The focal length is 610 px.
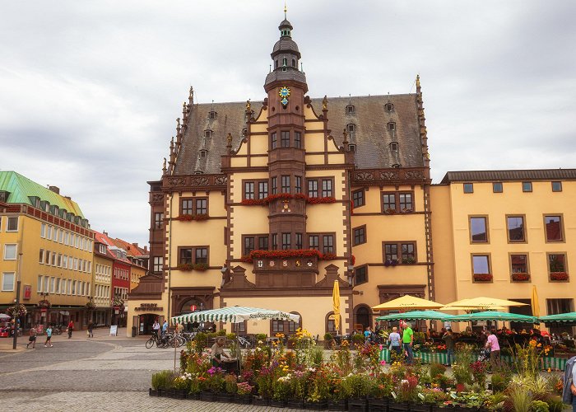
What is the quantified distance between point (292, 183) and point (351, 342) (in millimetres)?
13954

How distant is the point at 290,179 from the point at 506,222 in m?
17.1

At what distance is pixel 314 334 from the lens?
42.2 metres

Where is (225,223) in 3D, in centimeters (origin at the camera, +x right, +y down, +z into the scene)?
(-520, 148, 5084)

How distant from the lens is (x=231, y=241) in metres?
47.2

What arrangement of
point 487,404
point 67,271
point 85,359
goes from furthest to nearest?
point 67,271, point 85,359, point 487,404

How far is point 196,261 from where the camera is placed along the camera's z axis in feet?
167

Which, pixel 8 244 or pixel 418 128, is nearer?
pixel 418 128

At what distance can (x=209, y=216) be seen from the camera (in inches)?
2008

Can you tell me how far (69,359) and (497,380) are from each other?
23.3 metres

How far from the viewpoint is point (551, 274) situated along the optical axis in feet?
151

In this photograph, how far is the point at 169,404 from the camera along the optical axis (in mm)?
16875

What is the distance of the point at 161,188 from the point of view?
54125 millimetres

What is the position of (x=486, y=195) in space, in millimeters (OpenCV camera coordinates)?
(15596, -807, 47688)

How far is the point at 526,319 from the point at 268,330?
21.0 metres

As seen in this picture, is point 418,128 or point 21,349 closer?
point 21,349

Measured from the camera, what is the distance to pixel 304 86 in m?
48.1

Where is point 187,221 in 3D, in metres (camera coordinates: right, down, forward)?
(-8.50, 1.28, 51.25)

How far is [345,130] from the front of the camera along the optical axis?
47.5 metres

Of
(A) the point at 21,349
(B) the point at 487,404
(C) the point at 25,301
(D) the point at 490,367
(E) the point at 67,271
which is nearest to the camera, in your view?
(B) the point at 487,404

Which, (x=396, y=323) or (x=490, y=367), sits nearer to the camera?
(x=490, y=367)

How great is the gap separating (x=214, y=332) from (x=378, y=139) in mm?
23061

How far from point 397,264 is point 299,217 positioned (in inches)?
357
